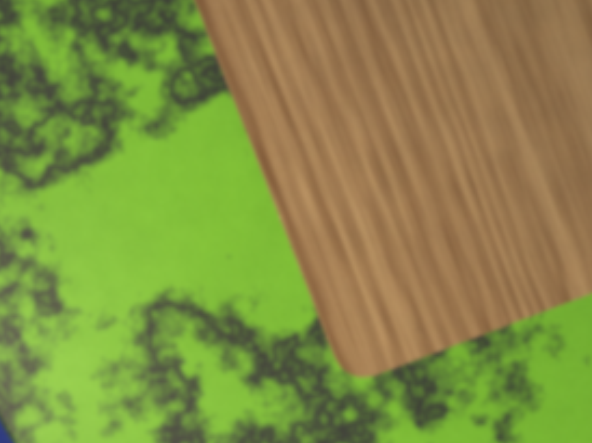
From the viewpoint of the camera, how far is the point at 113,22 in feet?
0.815

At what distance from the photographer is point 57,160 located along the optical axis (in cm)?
25.0

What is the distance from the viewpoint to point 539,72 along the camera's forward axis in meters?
0.265

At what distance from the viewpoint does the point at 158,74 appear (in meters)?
0.251

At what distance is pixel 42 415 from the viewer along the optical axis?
0.840 feet

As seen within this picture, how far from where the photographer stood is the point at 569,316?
27.3 centimetres

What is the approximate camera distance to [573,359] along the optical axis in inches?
10.79
